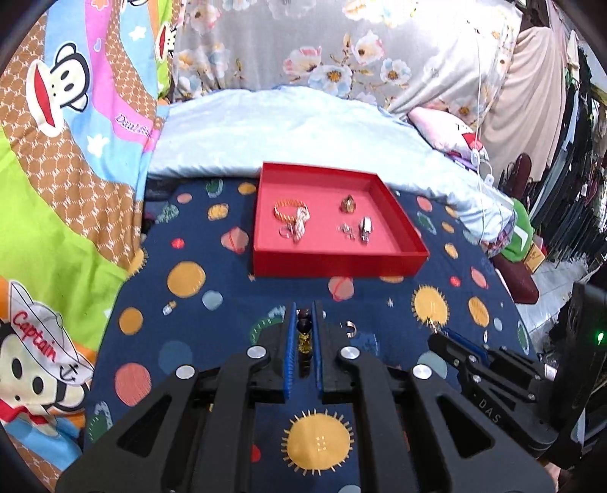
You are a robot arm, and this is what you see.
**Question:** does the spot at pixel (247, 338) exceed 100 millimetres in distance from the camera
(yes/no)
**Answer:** yes

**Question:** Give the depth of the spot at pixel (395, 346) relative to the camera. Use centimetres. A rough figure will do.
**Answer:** 25 centimetres

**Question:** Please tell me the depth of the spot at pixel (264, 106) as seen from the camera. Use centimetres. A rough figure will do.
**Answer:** 82 centimetres

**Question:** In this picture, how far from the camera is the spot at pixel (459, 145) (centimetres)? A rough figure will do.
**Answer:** 84 centimetres

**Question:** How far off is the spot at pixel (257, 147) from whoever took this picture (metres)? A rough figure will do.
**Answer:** 0.50 metres

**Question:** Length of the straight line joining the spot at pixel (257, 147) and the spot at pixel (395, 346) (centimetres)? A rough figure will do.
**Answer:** 48 centimetres

